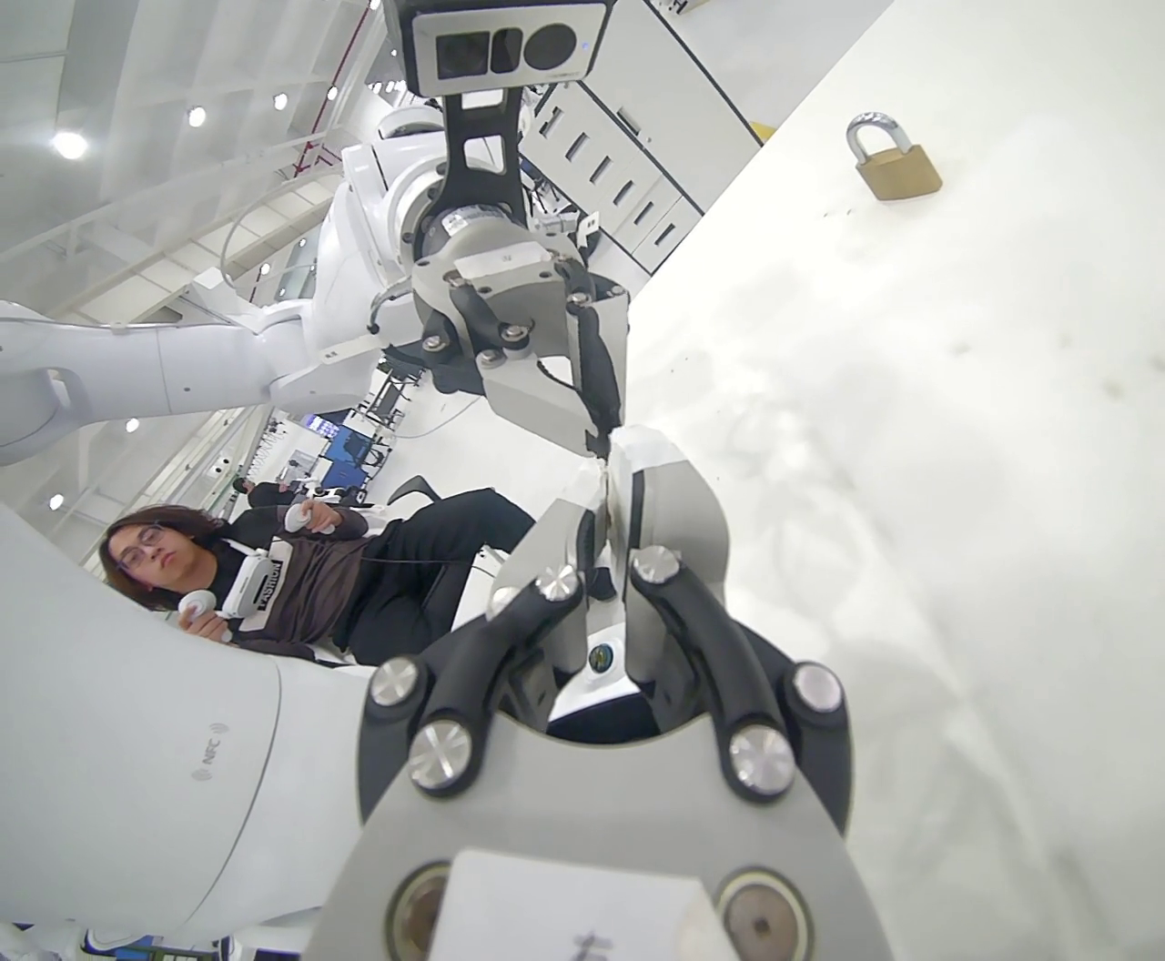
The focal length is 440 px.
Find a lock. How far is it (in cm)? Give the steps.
Position in the image: (896, 166)
Edge pixels: (862, 177), (912, 143)
Size in pixels = sqrt((912 - 862)**2 + (177 - 143)**2) = 60 px
Real size ~ 3.5 cm
Depth = focal length * real size / size in pixels = 440 * 3.5 / 60 = 25.7 cm
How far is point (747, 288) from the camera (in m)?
0.374
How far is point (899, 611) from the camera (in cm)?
18.0
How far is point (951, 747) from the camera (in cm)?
14.6
